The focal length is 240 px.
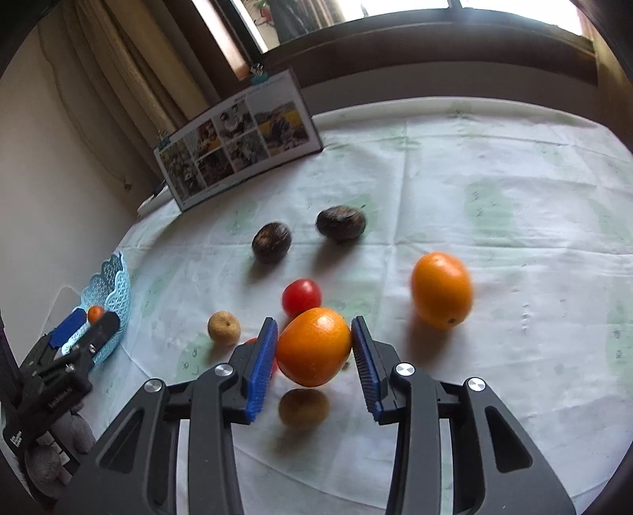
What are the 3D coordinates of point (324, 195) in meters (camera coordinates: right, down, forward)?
(0.010, -0.071, 0.257)

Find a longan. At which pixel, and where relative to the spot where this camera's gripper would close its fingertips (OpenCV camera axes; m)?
(224, 327), offset (-0.067, 0.012, 0.037)

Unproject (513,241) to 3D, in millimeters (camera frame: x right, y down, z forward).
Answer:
(146, -15, 135)

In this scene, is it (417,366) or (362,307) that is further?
(362,307)

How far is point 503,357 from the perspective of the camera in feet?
0.318

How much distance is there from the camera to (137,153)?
74.1 centimetres

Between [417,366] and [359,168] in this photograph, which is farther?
[359,168]

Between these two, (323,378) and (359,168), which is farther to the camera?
(359,168)

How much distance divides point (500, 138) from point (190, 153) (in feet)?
1.549

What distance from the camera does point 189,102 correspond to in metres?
0.613

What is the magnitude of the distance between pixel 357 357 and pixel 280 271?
122 mm

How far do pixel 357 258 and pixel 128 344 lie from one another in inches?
11.70

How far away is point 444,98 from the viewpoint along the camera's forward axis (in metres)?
0.280

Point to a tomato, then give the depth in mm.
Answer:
[301, 297], 156 mm

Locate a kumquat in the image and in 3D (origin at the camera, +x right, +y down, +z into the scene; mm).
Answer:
(441, 290), at (64, 14, 111)

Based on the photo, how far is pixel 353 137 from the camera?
0.327 metres

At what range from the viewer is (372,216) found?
0.684 feet

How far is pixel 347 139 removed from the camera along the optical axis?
1.082 feet

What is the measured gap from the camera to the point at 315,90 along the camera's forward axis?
584 millimetres

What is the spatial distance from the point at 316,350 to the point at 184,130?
416 mm

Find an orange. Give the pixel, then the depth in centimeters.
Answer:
(314, 347), 10.4 centimeters
